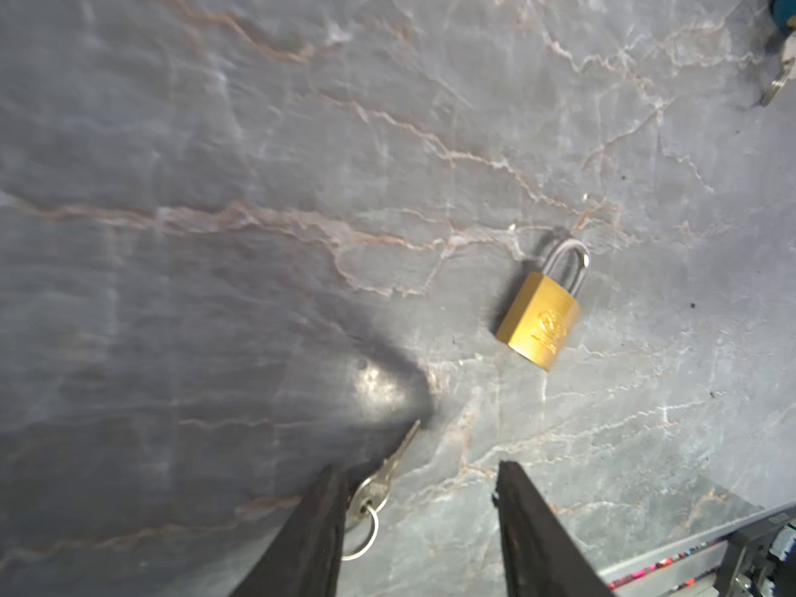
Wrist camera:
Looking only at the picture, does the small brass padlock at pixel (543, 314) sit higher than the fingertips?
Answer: Yes
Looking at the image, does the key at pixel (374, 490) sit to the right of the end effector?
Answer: No
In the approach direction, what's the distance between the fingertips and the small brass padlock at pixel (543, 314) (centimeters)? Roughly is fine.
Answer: 3 centimeters
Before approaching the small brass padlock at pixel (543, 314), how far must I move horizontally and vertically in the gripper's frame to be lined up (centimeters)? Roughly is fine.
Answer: 4 centimeters to the right and 3 centimeters up
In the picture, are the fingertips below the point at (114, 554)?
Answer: No
